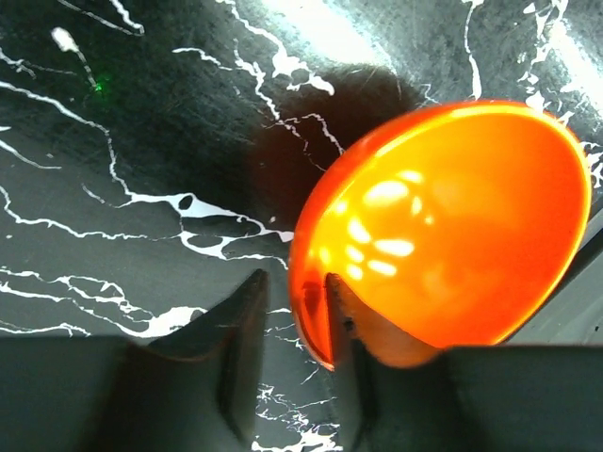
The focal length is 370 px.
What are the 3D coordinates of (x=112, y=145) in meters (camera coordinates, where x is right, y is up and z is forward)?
(-0.068, 0.030, 0.131)

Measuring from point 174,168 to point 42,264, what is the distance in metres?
0.067

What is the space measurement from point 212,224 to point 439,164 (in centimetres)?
9.6

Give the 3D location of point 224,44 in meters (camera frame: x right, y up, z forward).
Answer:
(-0.027, 0.063, 0.125)

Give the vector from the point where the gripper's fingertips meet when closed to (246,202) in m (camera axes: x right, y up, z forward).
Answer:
(-0.022, 0.031, 0.007)

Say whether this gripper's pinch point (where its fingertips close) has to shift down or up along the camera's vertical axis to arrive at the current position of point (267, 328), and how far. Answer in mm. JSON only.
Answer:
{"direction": "down", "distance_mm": 33}

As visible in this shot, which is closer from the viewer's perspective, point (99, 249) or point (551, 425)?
point (551, 425)

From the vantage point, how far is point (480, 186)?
0.483ft

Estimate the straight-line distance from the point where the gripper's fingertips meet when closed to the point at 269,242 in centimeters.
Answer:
2.7

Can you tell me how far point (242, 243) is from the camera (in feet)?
0.542

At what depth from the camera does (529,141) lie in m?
0.114

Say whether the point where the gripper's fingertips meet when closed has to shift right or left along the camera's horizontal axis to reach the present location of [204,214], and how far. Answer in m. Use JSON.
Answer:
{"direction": "left", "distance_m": 0.039}

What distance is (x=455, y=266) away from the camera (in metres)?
0.167

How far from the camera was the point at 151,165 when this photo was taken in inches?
5.43

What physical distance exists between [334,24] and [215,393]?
127 mm

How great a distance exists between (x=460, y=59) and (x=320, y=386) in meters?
0.139

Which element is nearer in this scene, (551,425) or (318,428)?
(551,425)

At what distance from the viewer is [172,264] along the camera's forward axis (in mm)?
161

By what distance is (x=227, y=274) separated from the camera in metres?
0.171

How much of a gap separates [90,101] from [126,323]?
0.100 m

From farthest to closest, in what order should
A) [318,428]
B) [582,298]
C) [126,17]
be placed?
[582,298], [126,17], [318,428]

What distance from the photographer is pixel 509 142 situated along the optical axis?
0.119m

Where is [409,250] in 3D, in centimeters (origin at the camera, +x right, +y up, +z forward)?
(4.9, -1.0, 16.9)

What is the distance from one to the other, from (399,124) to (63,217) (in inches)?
4.96

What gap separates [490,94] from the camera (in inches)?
6.34

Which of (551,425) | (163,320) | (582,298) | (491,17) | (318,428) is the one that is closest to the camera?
(551,425)

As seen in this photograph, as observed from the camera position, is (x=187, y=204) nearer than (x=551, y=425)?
No
